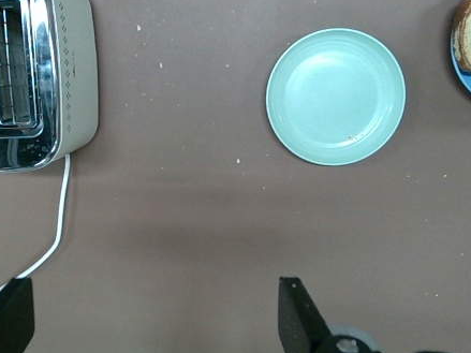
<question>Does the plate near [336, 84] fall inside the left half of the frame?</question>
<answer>no</answer>
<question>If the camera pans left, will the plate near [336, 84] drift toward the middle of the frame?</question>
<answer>no</answer>
